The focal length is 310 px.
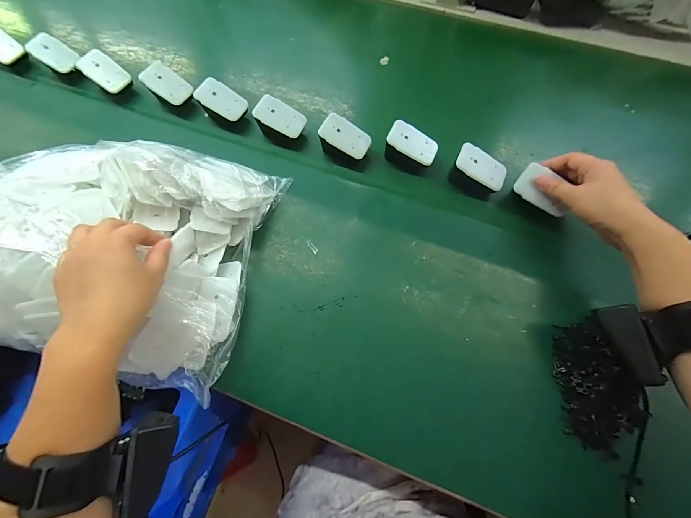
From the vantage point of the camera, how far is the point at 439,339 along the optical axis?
36.0 cm

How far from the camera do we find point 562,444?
314 millimetres

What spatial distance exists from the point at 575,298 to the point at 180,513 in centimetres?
55.7

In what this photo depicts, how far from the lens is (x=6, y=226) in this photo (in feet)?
0.983

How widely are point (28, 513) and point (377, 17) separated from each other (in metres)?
0.825

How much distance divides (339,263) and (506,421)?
0.828 ft

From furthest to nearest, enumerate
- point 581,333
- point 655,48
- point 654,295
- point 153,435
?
point 655,48 > point 581,333 > point 654,295 > point 153,435

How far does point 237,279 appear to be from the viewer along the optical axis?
35.5 centimetres

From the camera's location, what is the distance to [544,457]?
1.041 ft

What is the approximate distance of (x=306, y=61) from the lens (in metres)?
0.695

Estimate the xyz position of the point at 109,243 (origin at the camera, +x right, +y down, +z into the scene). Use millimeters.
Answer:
(-192, -13, 249)

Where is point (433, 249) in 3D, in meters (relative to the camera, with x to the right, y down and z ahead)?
(0.112, -0.012, 0.386)

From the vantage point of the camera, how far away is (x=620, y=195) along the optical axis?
302 mm

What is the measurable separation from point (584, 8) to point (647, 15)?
3.47 inches

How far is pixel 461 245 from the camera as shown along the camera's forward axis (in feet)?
1.355

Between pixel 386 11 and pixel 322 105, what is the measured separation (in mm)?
321

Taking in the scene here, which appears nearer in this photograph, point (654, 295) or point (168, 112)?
point (654, 295)

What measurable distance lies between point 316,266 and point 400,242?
11.0 centimetres

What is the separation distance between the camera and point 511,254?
40.8cm

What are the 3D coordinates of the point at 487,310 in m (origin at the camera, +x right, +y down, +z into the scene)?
(0.167, 0.061, 0.360)

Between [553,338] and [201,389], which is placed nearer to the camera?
[201,389]

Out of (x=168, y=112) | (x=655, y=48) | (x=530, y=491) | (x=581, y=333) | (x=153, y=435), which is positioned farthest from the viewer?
(x=655, y=48)

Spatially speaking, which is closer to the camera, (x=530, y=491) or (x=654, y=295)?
(x=654, y=295)
